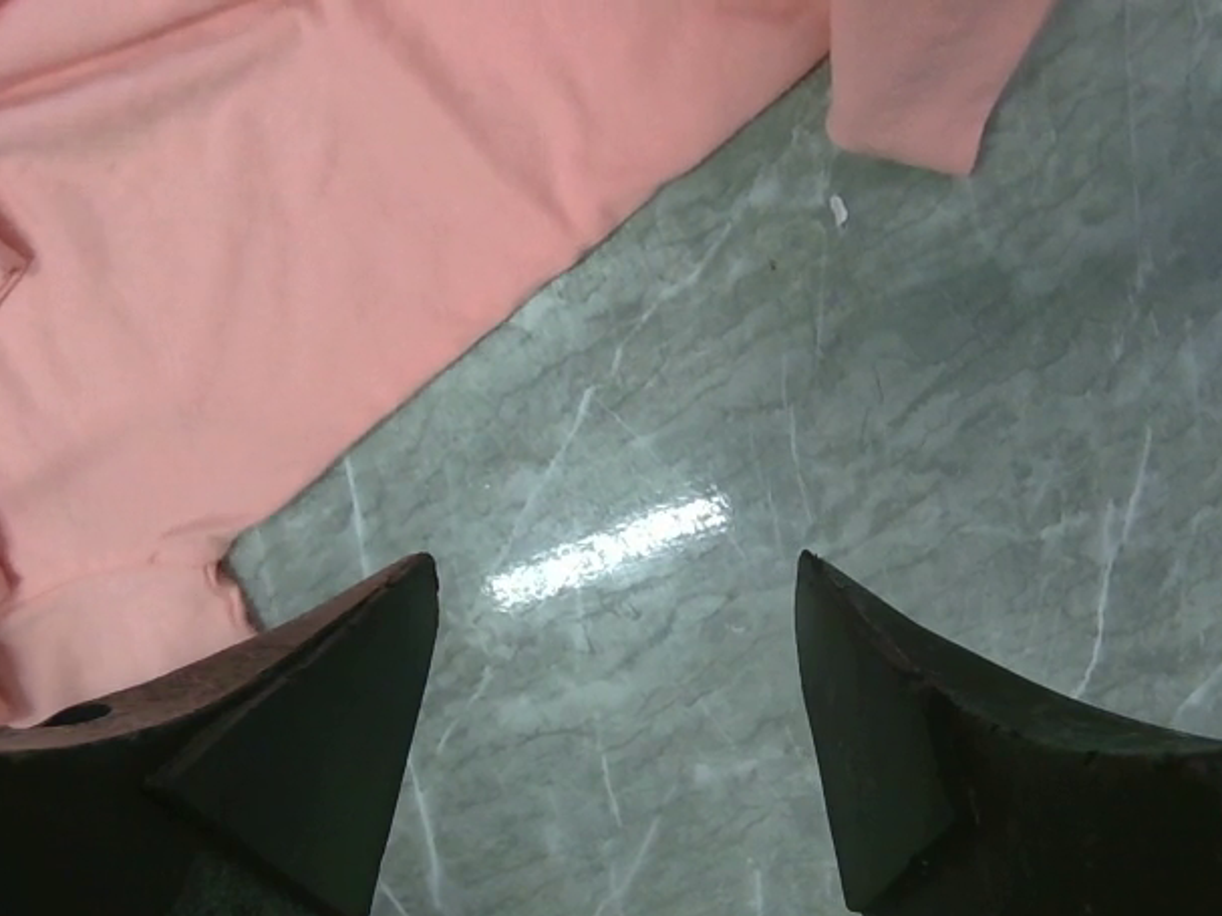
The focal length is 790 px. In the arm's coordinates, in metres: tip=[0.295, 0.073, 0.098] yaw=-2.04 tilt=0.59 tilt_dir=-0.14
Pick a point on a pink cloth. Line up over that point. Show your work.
Pink cloth: pixel (276, 206)
Spot straight below the gripper: (689, 447)
Error right in the image ≈ -0.123 m
Error up in the image ≈ 0.068 m
Image right, in the arm's axes = (cos(yaw), sin(yaw)) = (cos(-2.04), sin(-2.04)) = (-0.452, -0.892)
Image up, in the arm's axes = (-sin(yaw), cos(yaw)) = (0.892, -0.452)
Move = error right × image right + error up × image up = -0.123 × (-0.452, -0.892) + 0.068 × (0.892, -0.452) = (0.116, 0.079) m
Target = tip + move = (0.295, 0.073) + (0.116, 0.079) = (0.411, 0.152) m
Distance to move = √(0.116² + 0.079²) = 0.140 m
Already lined up (within 0.02 m)? 0.140 ≥ 0.02, so no
